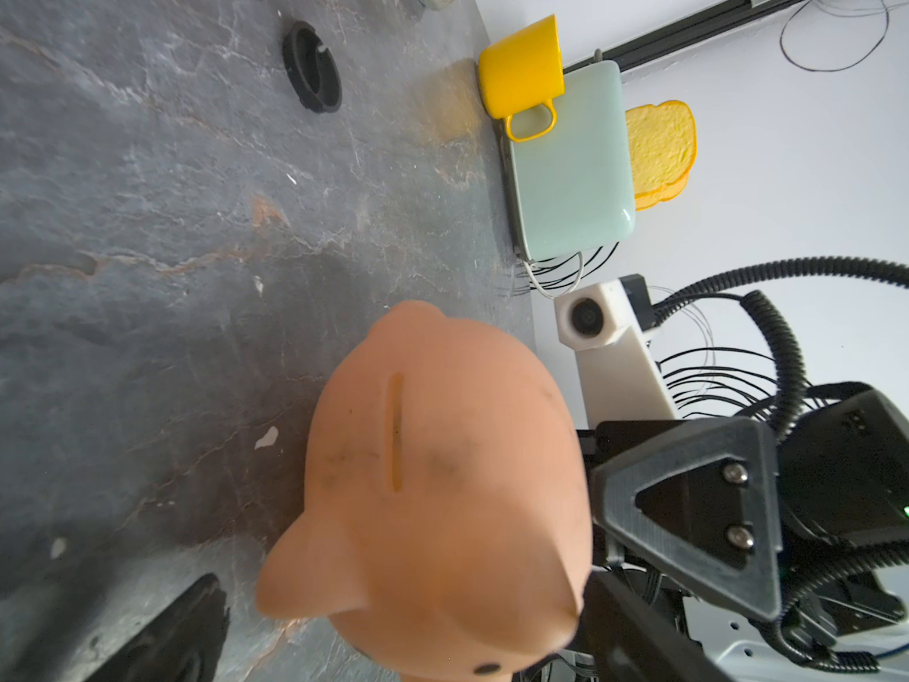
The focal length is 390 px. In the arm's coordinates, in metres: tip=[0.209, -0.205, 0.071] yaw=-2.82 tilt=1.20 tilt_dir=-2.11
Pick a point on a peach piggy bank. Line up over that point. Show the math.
Peach piggy bank: pixel (434, 546)
Going straight down, the gripper lands at: (402, 571)
Offset right in the picture: about 0.003 m
Offset up in the picture: about 0.005 m
Picture right, in the arm's axes = (cos(yaw), sin(yaw)) = (cos(-2.82), sin(-2.82)) = (-0.949, -0.316)
Picture up, in the arm's axes = (-sin(yaw), cos(yaw)) = (0.316, -0.949)
Move = offset right * picture right + offset up * picture up = 0.003 * (-0.949, -0.316) + 0.005 * (0.316, -0.949) = (-0.001, -0.006) m
Goal = tip + move = (0.209, -0.205) + (-0.001, -0.006) = (0.208, -0.211) m
Length of the move = sqrt((-0.001)^2 + (-0.006)^2) = 0.006 m
Lined up before the move (within 0.02 m)? 0.006 < 0.02, so yes
